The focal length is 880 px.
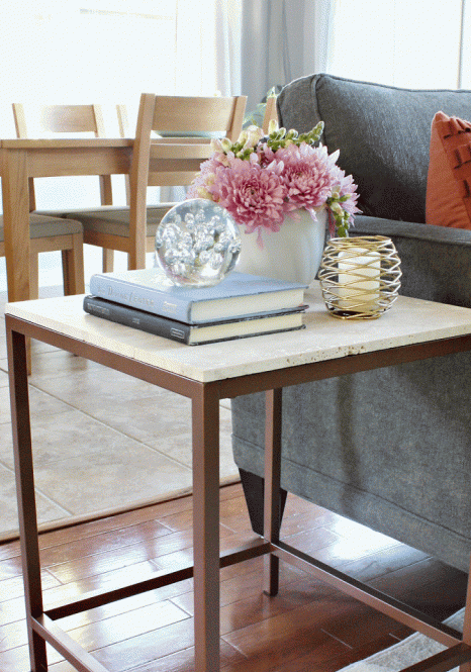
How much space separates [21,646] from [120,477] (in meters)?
0.69

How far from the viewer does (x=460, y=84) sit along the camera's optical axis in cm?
431

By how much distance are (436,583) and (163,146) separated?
1.96 m

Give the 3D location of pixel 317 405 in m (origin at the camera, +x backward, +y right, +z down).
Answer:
(-1.46, 0.14, 0.12)

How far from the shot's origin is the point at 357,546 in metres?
1.67

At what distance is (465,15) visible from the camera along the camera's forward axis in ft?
14.0

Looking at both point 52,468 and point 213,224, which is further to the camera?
point 52,468

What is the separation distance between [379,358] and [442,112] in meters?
0.69

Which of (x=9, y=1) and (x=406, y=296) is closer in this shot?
(x=406, y=296)

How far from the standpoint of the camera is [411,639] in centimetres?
133

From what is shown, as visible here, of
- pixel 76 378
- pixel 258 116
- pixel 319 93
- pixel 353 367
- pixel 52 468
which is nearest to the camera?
pixel 353 367

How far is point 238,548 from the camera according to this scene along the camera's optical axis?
1501 millimetres

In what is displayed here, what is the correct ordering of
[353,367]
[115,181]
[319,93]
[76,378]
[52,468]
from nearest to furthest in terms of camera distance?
[353,367]
[319,93]
[52,468]
[76,378]
[115,181]

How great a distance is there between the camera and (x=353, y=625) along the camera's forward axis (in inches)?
54.9

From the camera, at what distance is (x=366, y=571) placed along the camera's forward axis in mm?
1574

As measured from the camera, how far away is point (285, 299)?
1.01 m

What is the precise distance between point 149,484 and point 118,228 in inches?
53.6

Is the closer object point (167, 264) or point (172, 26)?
point (167, 264)

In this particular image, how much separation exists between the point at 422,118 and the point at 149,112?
57.3 inches

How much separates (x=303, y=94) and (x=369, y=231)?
0.99ft

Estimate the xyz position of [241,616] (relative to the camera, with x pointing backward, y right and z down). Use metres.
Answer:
(-1.42, 0.01, 0.46)

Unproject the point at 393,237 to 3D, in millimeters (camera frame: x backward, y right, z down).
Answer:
(-1306, 233, -144)

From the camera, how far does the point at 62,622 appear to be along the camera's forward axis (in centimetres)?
144
